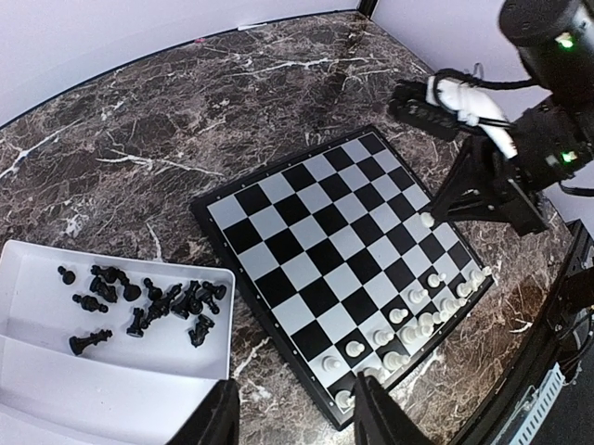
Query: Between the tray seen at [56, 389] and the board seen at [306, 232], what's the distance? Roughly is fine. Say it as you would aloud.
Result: three hundred twenty-one millimetres
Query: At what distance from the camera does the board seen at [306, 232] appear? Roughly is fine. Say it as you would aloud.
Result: three hundred forty-four millimetres
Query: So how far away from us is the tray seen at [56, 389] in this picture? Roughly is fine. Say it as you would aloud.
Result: two hundred thirty-two millimetres
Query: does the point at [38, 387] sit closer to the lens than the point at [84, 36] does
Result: yes
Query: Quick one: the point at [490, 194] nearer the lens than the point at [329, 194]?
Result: yes
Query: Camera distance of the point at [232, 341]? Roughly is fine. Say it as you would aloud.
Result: two hundred ninety-seven millimetres
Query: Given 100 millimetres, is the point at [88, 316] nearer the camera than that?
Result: no
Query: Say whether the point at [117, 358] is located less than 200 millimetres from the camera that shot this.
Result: no
